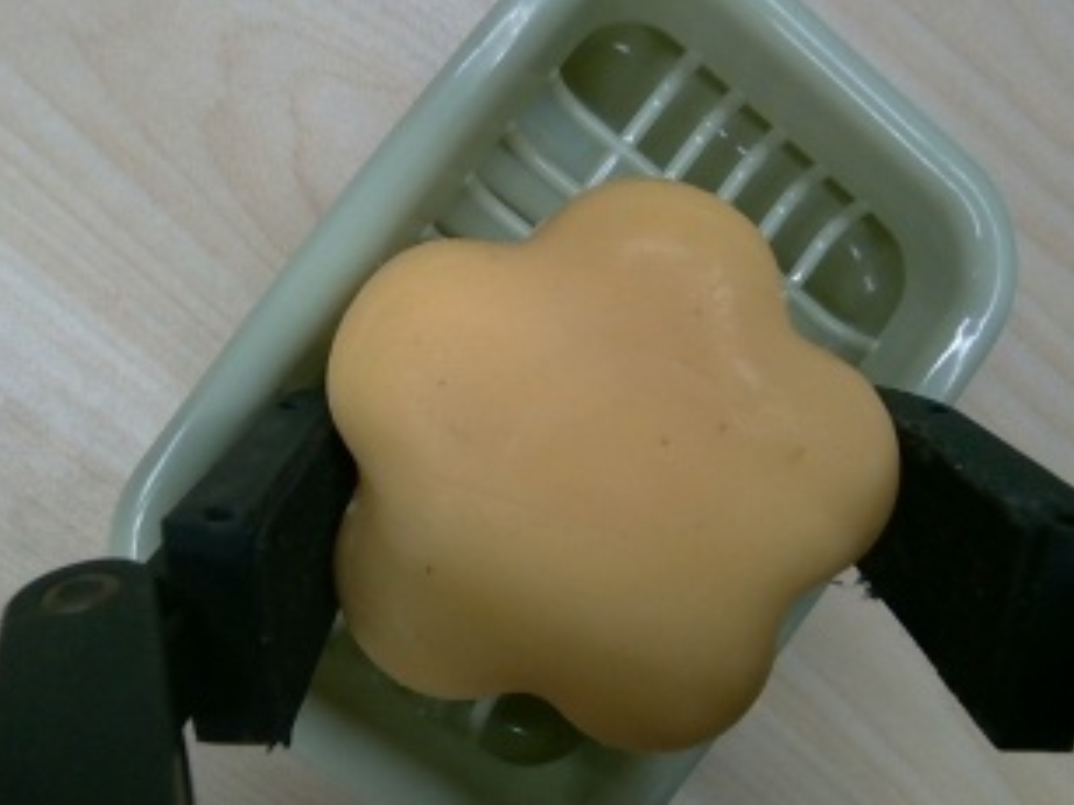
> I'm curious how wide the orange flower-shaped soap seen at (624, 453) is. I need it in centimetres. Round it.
About 5 centimetres.
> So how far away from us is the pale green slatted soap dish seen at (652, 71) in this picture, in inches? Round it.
About 5 inches.
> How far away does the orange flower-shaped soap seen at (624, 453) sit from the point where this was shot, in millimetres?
About 73 millimetres.
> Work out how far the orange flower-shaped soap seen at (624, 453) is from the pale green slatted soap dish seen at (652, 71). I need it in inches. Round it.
About 3 inches.
